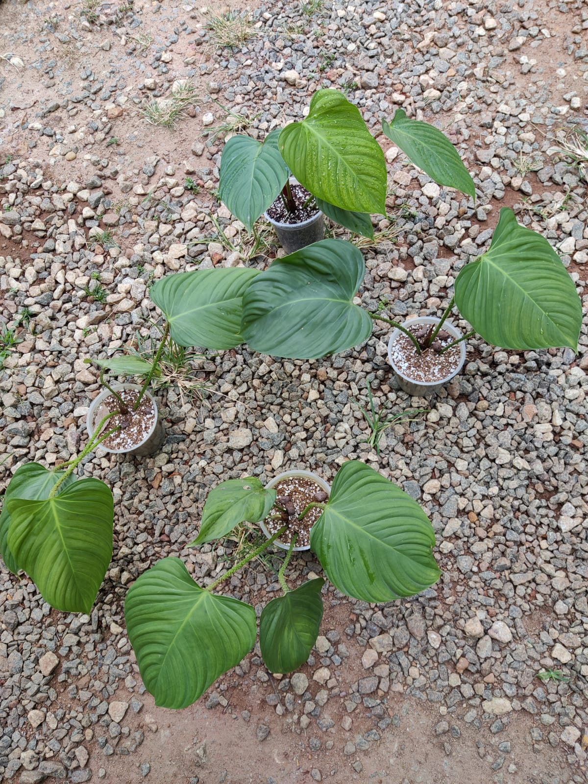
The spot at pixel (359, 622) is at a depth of 104.3 cm.
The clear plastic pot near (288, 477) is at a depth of 109.4 cm.
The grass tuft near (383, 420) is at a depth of 116.1 cm.
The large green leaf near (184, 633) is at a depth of 84.5 cm.
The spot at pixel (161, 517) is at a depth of 114.2 cm.
